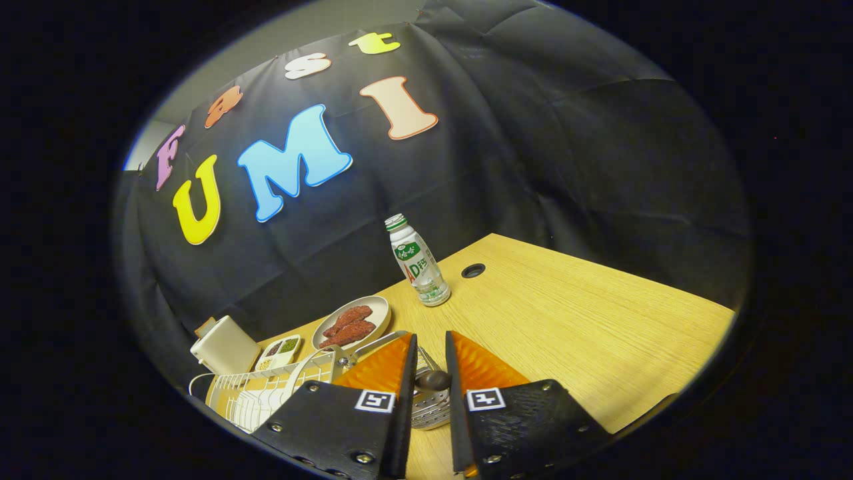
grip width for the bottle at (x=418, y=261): 6 centimeters
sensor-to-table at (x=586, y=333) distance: 18 centimeters
